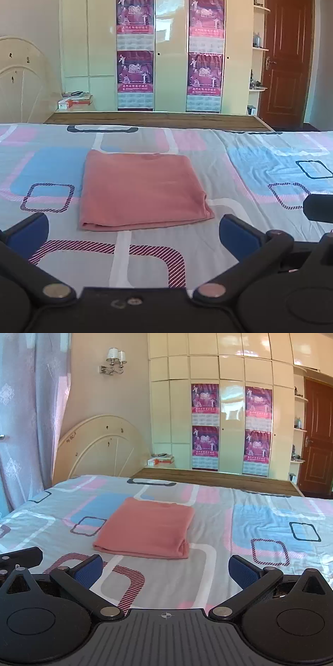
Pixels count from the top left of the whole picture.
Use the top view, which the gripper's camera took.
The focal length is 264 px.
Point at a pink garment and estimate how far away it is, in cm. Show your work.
Location: (141, 189)
Edges: (82, 189), (205, 196)
Size in the image = √((205 - 82)² + (196 - 189)²) = 123 px
True size ≈ 20.4 cm
Distance from the camera = focal length · true size / size in the image = 264 · 20.4 / 123 = 43.8 cm
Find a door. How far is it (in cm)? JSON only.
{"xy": [286, 55], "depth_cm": 295.5}
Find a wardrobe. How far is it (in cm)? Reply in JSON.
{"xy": [170, 37], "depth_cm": 257.5}
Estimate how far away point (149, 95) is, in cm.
284.1
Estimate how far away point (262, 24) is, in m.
2.794
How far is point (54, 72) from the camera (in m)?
2.397
